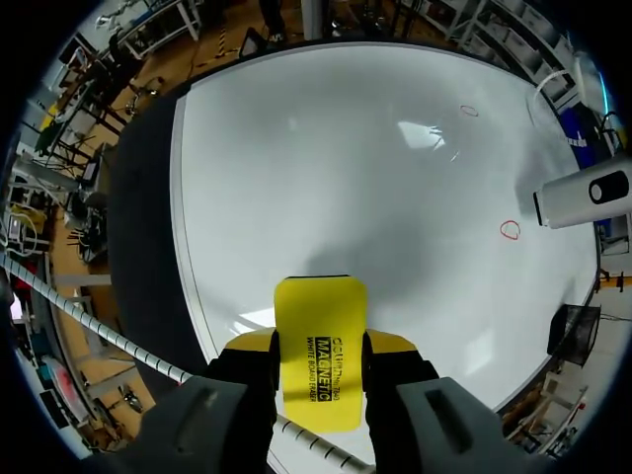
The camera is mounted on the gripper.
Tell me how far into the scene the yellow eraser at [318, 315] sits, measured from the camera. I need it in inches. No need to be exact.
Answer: 4
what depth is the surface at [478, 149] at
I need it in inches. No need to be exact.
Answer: 7
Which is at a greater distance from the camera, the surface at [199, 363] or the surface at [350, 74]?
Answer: surface at [350, 74]
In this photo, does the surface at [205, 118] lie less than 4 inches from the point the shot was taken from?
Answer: no
